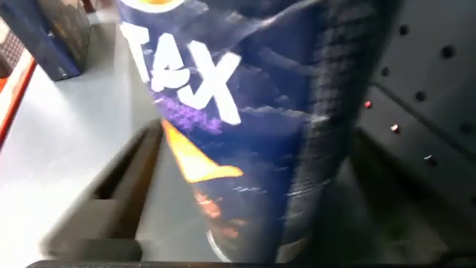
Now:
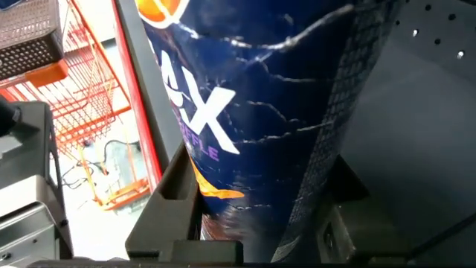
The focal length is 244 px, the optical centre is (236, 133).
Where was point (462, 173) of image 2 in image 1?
out of view
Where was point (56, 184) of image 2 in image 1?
out of view
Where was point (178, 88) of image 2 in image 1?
on the gripper
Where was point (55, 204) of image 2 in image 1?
out of view
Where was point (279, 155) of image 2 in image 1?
on the gripper
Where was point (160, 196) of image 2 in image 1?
on the gripper
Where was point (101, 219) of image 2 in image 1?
hidden
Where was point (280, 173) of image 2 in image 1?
on the gripper
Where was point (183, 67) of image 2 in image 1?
on the gripper
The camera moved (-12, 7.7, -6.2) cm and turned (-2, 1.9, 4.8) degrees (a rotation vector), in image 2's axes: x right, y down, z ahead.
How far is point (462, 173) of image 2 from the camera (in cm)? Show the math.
In image 1: out of view, so can't triangulate
Depth ≈ 19.7 cm
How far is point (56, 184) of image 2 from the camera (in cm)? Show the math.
In image 1: out of view, so can't triangulate
Depth ≈ 38.8 cm
